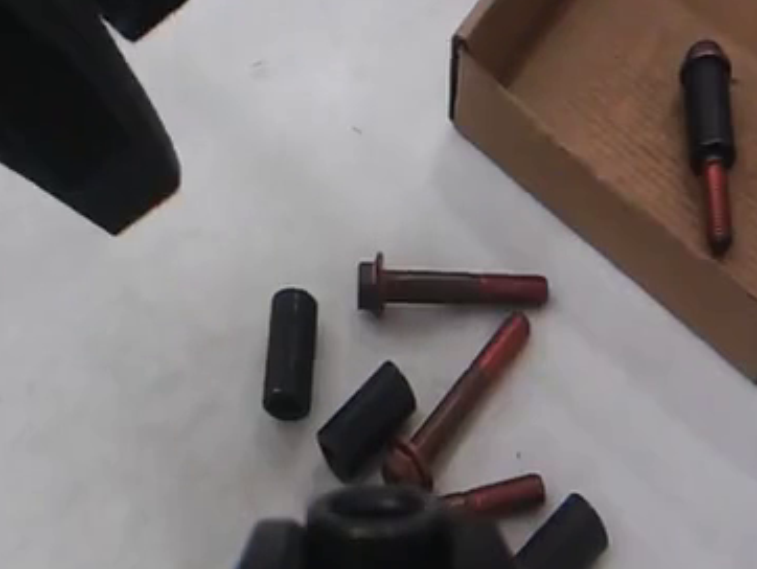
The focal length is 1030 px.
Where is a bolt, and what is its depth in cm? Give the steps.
Position in the image: (381, 285)
Endpoints: (358, 284), (546, 284)
Apparent size = 546 - 358 = 188 px
Real size ~ 6.0 cm
Depth = focal length * real size / apparent size = 1030 * 6.0 / 188 = 32.9 cm
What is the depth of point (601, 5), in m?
0.391
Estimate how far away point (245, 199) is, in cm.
35.4
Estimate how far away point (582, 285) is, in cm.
34.0
